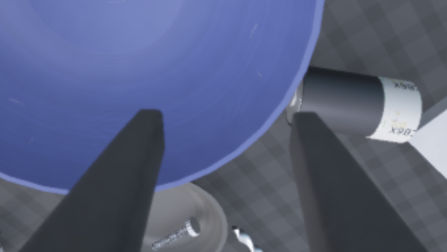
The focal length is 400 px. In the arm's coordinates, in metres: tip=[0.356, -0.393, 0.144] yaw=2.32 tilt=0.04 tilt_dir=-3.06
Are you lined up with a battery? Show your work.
Battery: pixel (358, 104)
Where the gripper would land: (224, 18)
Offset right in the image ~ 0.066 m
Offset up in the image ~ -0.037 m
Image right, in the arm's axes = (cos(yaw), sin(yaw)) = (cos(2.32), sin(2.32)) = (-0.681, 0.732)
Image up, in the arm's axes = (-sin(yaw), cos(yaw)) = (-0.732, -0.681)
Move = offset right * image right + offset up * image up = 0.066 * (-0.681, 0.732) + (-0.037) * (-0.732, -0.681) = (-0.018, 0.074) m
Goal = tip + move = (0.356, -0.393) + (-0.018, 0.074) = (0.338, -0.319) m
Length of the move = sqrt((-0.018)**2 + 0.074**2) = 0.076 m
Lined up (within 0.02 m)? 0.076 >= 0.02, so no
